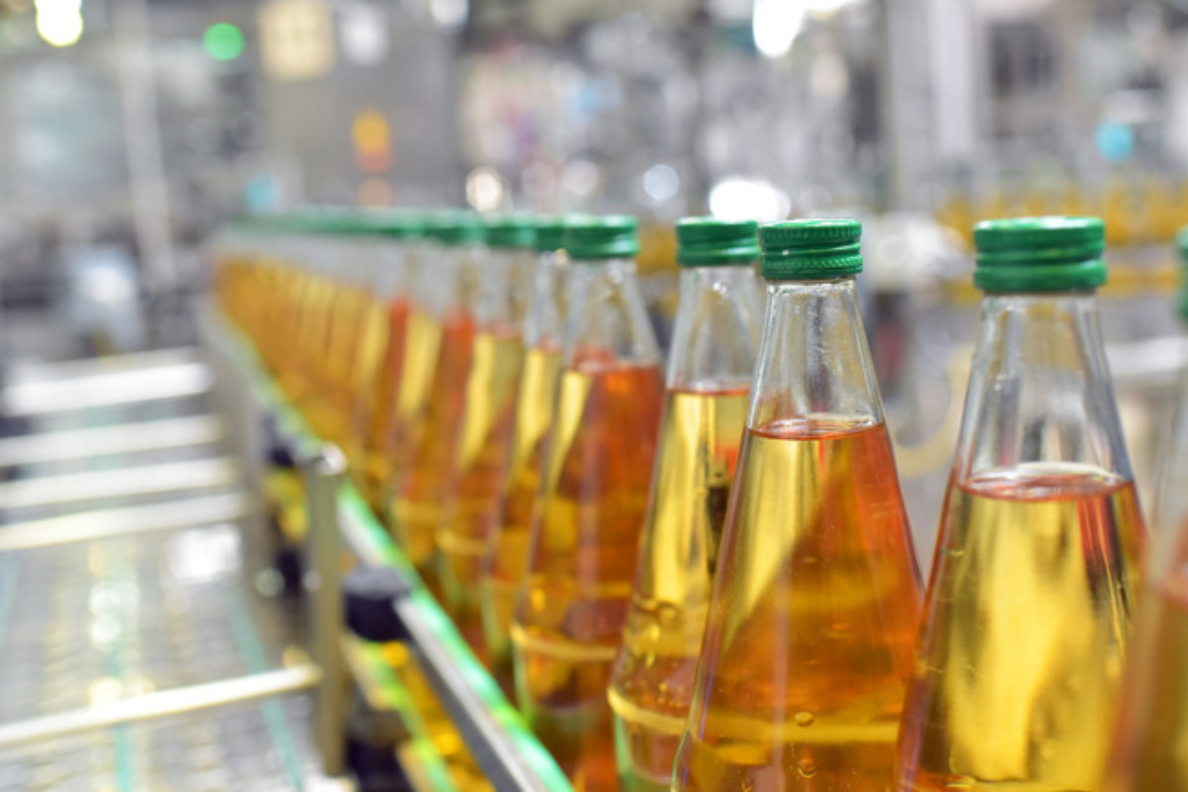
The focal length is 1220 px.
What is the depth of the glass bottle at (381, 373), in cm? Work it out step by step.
Edge pixels: (407, 211), (368, 498)
Physical span ≈ 29.3 cm
Span in the image = √((407 - 368)² + (498 - 211)²) = 290 px
Depth = focal length · physical span / span in the image = 1220 · 29.3 / 290 = 123.3 cm
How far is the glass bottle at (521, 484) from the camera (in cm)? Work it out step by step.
Edge pixels: (560, 217), (491, 665)
Physical span ≈ 27.2 cm
Span in the image = √((560 - 491)² + (665 - 217)²) = 453 px
Depth = focal length · physical span / span in the image = 1220 · 27.2 / 453 = 73.3 cm
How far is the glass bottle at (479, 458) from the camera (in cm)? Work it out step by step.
Edge pixels: (512, 214), (454, 622)
Physical span ≈ 29.0 cm
Span in the image = √((512 - 454)² + (622 - 214)²) = 412 px
Depth = focal length · physical span / span in the image = 1220 · 29.0 / 412 = 85.9 cm
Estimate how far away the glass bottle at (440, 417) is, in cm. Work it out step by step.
Edge pixels: (465, 213), (406, 555)
Physical span ≈ 28.2 cm
Span in the image = √((465 - 406)² + (555 - 213)²) = 347 px
Depth = focal length · physical span / span in the image = 1220 · 28.2 / 347 = 99.1 cm
